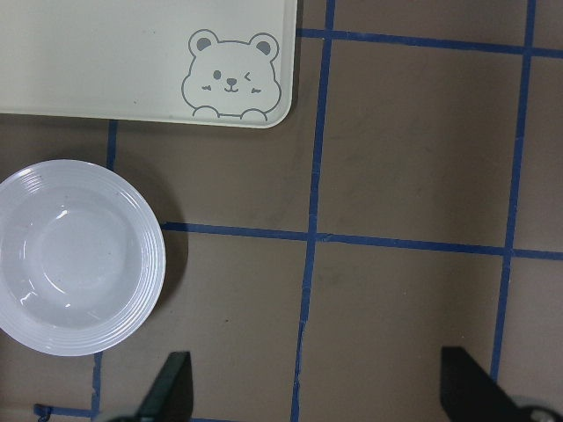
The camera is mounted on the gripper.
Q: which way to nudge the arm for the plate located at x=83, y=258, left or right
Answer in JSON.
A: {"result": "left"}
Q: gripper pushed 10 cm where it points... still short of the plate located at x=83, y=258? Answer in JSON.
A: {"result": true}
